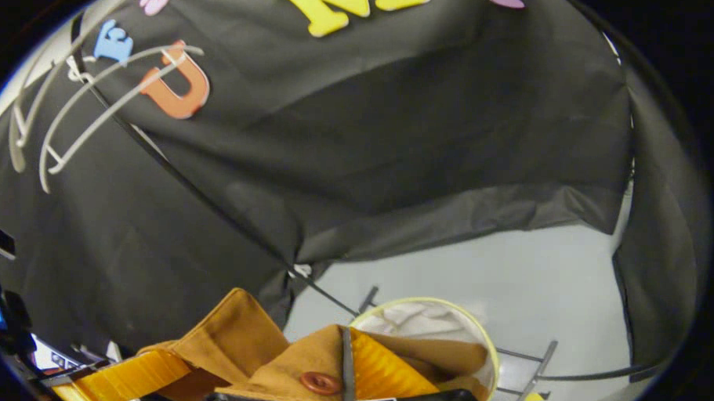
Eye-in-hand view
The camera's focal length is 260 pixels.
<question>Can you estimate how far the surface at (160, 239) is from the surface at (260, 273)? Roughly is fine.</question>
<answer>The surface at (160, 239) lies at a distance from the surface at (260, 273) of about 57 cm.</answer>
<question>Distance from camera to the surface at (302, 257): does it exceed 50 cm?</question>
<answer>Yes.</answer>
<question>Which of the surface at (260, 273) and the surface at (160, 239) is the camera farther from?</question>
<answer>From the camera's viewpoint, the farther of the surface at (260, 273) and the surface at (160, 239) is the surface at (260, 273).</answer>
<question>depth from camera for the surface at (442, 74)
Roughly is fine.</question>
<answer>Judging by eye, the surface at (442, 74) is 56 cm from the camera.</answer>
<question>Next, the distance between the surface at (302, 257) and the surface at (442, 74). Roughly is fine.</question>
<answer>Measured point to point, the surface at (302, 257) and the surface at (442, 74) are 111 cm apart.</answer>
